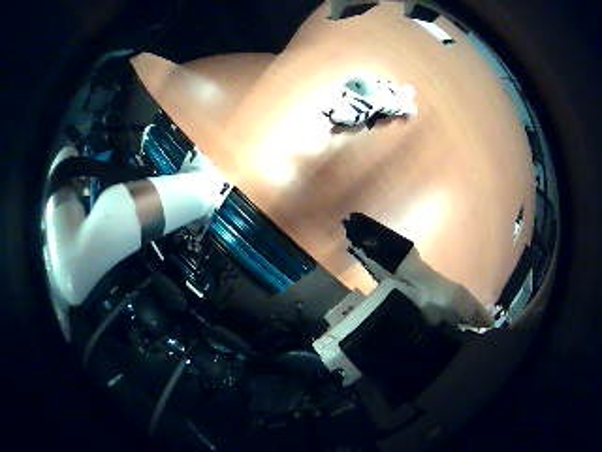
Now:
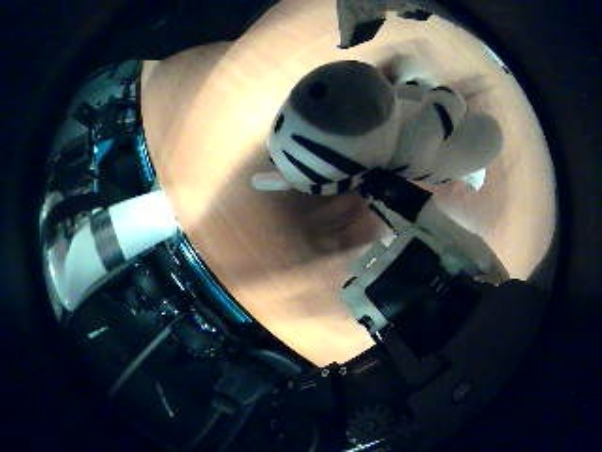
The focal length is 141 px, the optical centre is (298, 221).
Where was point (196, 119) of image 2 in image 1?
[258, 99]
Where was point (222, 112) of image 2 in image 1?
[284, 95]
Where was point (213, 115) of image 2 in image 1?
[276, 97]
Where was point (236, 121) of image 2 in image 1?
[296, 100]
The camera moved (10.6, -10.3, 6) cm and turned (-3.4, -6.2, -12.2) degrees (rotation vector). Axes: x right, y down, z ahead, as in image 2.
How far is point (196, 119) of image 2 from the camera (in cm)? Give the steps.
Match in image 1: (258, 99)
Lens distortion: too large to triangulate
Depth by eye ≈ 10.6 cm
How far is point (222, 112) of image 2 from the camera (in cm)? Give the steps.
Match in image 1: (284, 95)
Lens distortion: too large to triangulate
Depth by eye ≈ 9.6 cm
